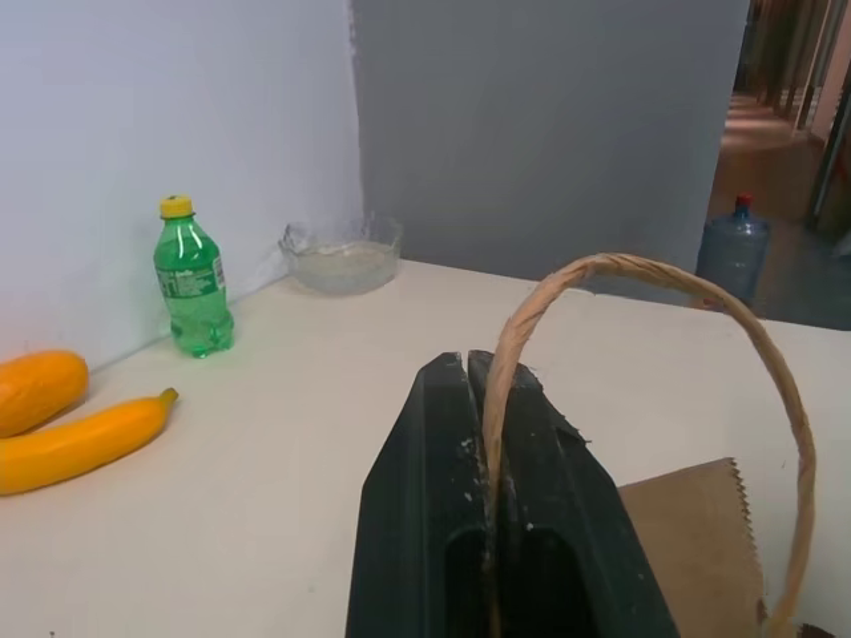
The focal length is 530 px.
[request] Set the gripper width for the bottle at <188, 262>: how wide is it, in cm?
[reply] 5.7 cm, roughly.
